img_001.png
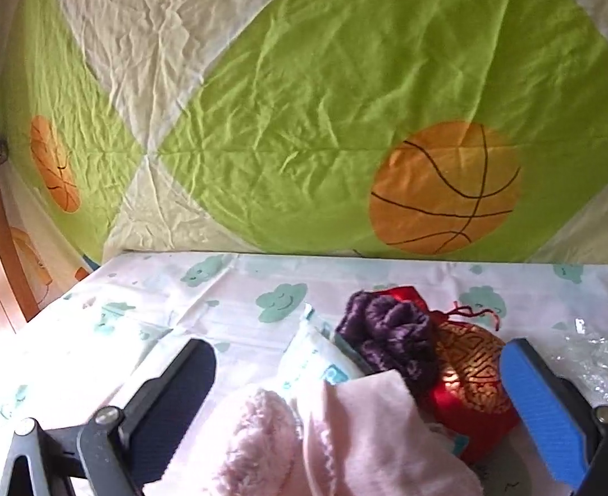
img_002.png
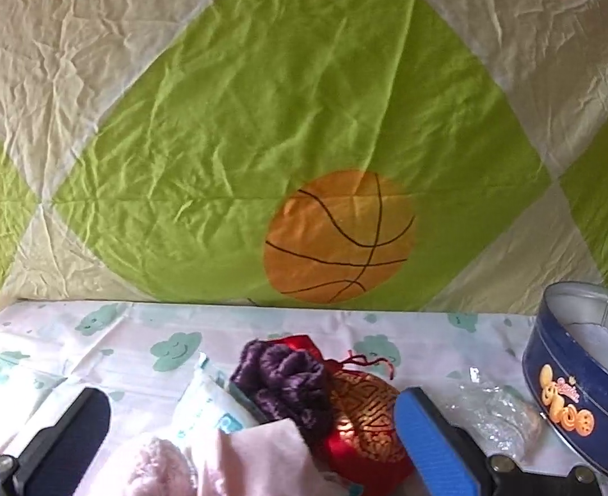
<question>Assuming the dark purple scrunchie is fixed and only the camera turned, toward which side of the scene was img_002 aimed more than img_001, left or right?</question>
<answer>right</answer>
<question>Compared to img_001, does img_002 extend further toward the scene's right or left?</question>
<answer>right</answer>
